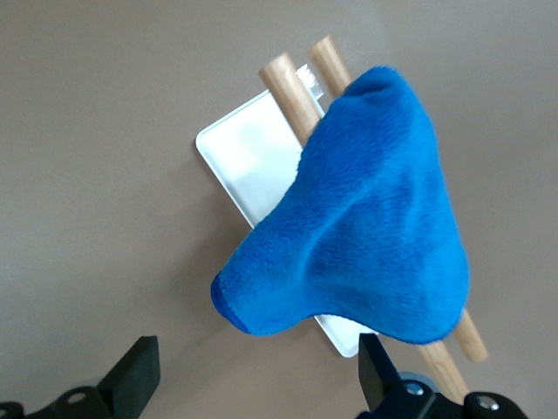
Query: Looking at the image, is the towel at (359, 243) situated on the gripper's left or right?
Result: right
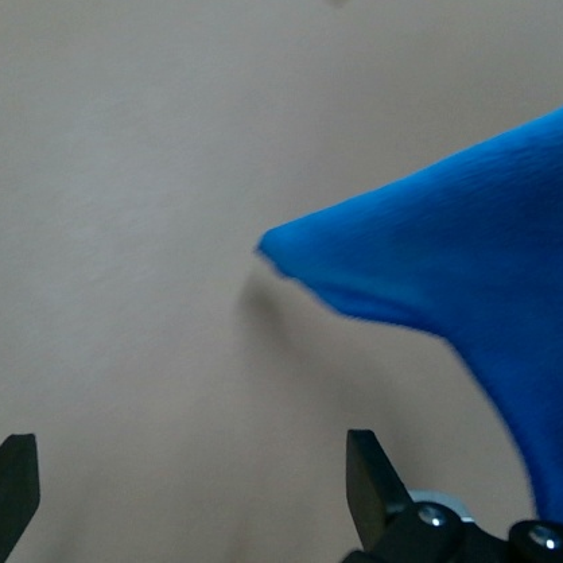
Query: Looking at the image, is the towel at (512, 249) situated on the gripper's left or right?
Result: right
